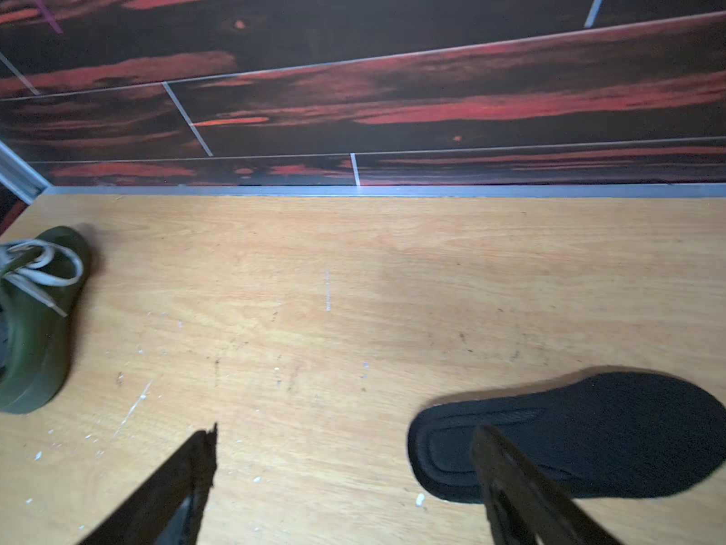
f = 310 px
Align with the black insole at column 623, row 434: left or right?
Hmm, right.

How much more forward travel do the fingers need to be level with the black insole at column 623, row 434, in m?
Around 0.090 m forward.

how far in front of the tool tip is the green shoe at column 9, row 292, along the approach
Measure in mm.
I'd say 234 mm.

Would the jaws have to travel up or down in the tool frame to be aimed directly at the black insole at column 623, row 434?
Go down.

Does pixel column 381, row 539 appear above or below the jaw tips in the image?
Pixel column 381, row 539 appears below the jaw tips in the image.

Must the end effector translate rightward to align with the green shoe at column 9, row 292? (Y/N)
N.

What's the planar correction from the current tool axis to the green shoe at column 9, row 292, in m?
Move 0.374 m left and 0.088 m down.

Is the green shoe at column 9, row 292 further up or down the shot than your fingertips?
In the shot, the green shoe at column 9, row 292 appears further up.

